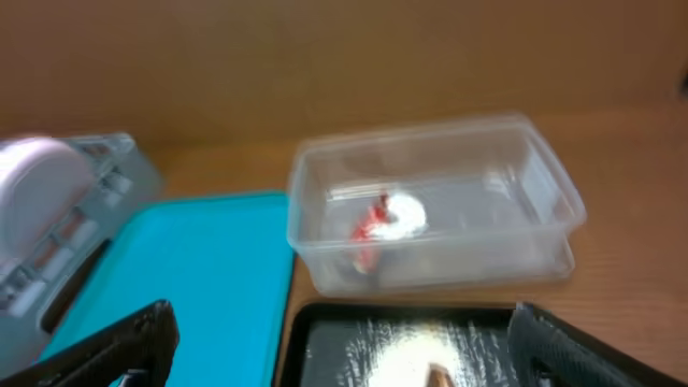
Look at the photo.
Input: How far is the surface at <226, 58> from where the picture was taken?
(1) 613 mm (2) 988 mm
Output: 1
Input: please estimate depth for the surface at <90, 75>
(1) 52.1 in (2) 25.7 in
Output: 2
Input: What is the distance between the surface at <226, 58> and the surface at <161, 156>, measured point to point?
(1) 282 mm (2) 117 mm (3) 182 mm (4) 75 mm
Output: 1
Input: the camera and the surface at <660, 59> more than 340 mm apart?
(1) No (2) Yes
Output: 2
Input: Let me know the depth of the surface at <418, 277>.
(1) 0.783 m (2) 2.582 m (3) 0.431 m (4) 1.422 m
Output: 3
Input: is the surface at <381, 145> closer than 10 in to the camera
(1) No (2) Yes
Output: 1
